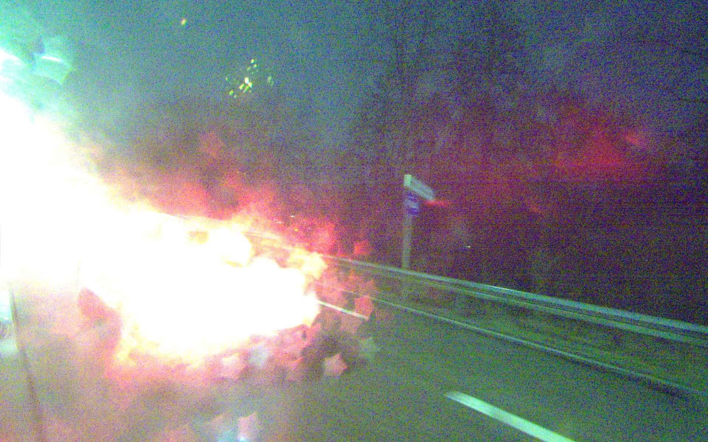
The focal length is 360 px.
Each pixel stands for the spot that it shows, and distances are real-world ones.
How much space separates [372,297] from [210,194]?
25.0 meters

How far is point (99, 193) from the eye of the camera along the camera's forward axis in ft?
179

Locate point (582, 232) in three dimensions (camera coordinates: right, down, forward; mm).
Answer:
(11451, 84, 18351)

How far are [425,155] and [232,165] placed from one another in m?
17.7

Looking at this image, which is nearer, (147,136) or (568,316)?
(568,316)

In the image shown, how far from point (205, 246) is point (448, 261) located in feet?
61.6

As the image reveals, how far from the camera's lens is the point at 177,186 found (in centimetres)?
4356

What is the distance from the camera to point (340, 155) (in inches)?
980

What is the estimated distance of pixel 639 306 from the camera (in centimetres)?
1046

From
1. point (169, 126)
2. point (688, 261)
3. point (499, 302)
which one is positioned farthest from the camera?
point (169, 126)

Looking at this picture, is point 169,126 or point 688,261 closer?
point 688,261

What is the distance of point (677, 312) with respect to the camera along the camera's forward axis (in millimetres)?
9378

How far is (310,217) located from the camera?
150ft

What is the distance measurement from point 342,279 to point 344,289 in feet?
3.66

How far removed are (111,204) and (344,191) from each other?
50288mm

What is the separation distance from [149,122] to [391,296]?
37083 mm

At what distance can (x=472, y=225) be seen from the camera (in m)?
20.6

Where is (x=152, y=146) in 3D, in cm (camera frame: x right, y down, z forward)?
(-2088, -837, 3746)

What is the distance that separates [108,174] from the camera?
54837mm

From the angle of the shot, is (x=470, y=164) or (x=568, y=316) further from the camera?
(x=470, y=164)

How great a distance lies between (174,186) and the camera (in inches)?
1707

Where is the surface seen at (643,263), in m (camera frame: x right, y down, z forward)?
(6.98, 0.76, 8.82)

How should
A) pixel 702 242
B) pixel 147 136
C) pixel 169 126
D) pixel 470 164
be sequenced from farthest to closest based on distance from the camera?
pixel 147 136 > pixel 169 126 > pixel 470 164 > pixel 702 242
